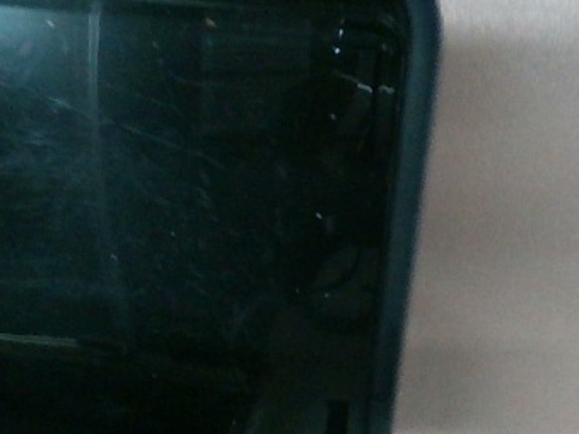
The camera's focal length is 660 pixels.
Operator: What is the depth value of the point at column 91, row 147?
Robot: About 19.3 centimetres
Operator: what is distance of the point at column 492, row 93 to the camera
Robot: About 17.5 centimetres
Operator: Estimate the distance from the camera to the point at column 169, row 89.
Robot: About 18.2 centimetres
